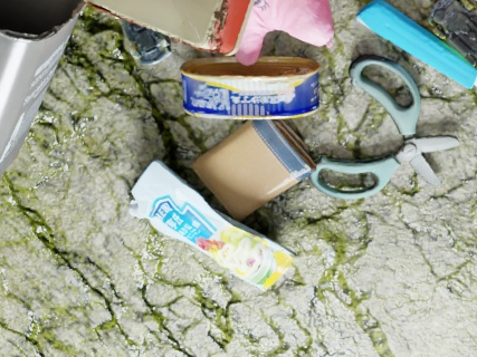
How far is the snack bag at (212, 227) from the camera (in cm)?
113.9
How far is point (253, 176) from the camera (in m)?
1.11
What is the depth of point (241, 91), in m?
1.06
